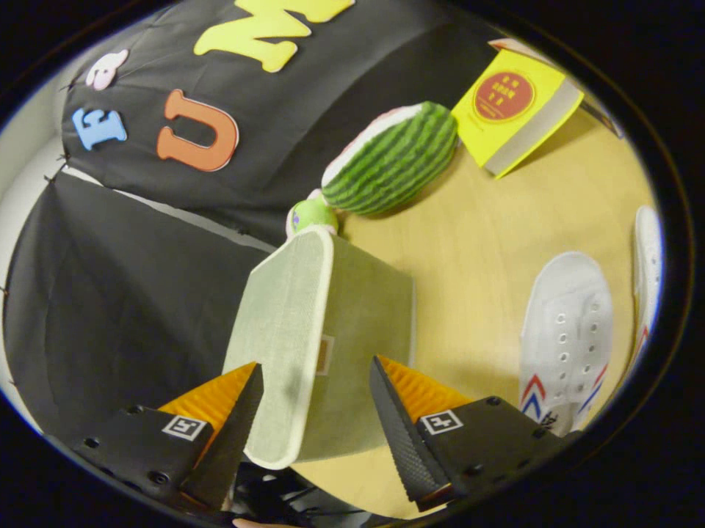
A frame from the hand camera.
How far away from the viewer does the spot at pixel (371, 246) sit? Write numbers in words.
forty-five centimetres
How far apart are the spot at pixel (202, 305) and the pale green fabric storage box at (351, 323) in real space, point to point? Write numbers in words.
eighty centimetres
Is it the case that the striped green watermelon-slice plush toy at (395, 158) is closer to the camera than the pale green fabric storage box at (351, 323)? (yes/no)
no
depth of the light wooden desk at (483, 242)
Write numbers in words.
twenty-six centimetres
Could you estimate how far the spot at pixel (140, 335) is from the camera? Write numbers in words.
fifty-six centimetres
